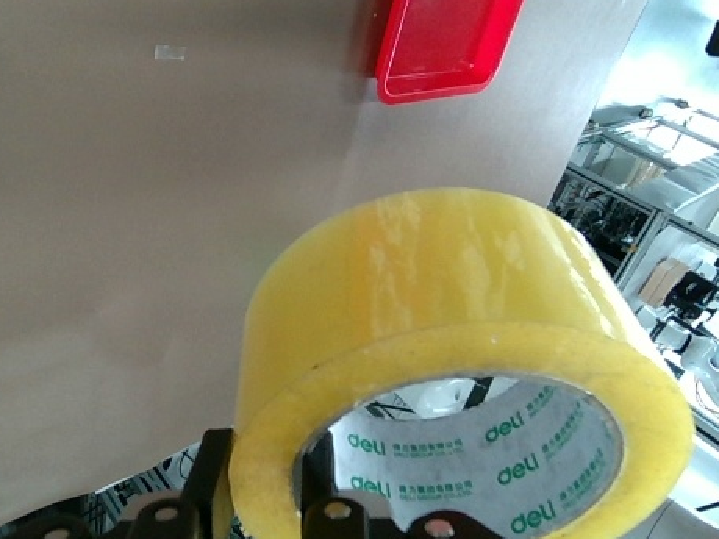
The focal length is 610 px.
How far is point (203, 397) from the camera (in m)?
0.92
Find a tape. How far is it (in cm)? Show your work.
Location: (435, 283)
Opposite edges: (242, 375), (673, 378)
Apparent span = sqrt((673 - 242)^2 + (378 - 375)^2) = 431 px
Physical span: about 9.1 cm
Distance from the camera = focal length * physical span / apparent span = 610 * 9.1 / 431 = 12.9 cm
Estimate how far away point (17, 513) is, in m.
0.77
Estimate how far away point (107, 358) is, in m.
0.73
